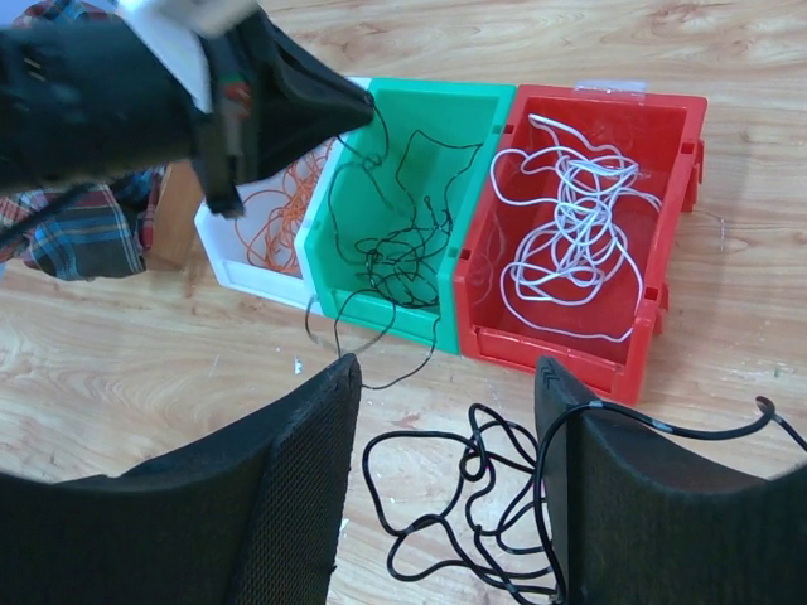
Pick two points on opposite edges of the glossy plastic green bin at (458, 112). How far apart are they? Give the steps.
Physical span ~ 18.4 cm
Edge pixels: (374, 329), (429, 81)
Span in the image = sqrt((429 - 374)**2 + (329 - 81)**2) = 254 px
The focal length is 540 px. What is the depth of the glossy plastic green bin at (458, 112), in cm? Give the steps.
Distance = focal length * physical span / span in the image = 540 * 18.4 / 254 = 39.1 cm
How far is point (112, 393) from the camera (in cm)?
52.7
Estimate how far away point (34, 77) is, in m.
0.188
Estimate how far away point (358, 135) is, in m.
0.398
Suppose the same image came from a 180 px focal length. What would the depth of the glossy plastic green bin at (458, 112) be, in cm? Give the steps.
Distance = focal length * physical span / span in the image = 180 * 18.4 / 254 = 13.0 cm
